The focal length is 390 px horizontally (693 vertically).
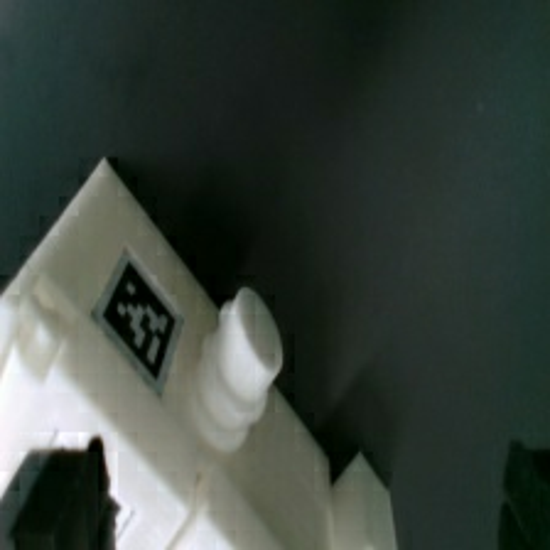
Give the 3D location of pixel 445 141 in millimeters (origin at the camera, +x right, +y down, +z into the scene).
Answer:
(58, -25, 136)

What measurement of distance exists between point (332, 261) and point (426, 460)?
0.07 metres

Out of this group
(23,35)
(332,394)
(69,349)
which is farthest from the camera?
(332,394)

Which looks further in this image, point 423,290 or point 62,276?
point 423,290

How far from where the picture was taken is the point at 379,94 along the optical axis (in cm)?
13.3

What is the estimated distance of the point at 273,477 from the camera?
0.470 ft

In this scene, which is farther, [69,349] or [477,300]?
[477,300]

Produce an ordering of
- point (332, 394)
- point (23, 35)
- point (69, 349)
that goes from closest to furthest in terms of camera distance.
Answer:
point (69, 349) → point (23, 35) → point (332, 394)

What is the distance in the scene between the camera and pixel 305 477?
159 millimetres

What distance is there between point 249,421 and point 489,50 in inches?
4.11

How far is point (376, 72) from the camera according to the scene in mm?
131

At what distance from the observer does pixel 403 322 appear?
0.16 m

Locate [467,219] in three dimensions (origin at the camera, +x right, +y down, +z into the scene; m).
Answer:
(0.069, -0.011, 0.143)

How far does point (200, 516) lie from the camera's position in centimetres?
11.4

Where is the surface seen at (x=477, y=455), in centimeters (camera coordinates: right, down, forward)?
(8.8, 4.6, 17.3)

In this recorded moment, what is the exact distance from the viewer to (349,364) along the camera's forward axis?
0.538ft

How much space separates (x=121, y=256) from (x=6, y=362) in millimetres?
39

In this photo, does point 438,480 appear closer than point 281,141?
No

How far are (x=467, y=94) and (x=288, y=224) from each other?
0.218 ft

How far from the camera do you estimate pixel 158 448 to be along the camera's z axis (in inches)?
4.47

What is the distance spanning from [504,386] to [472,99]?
0.07 metres

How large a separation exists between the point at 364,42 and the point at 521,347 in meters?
0.10

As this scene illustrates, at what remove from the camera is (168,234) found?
15.2 centimetres
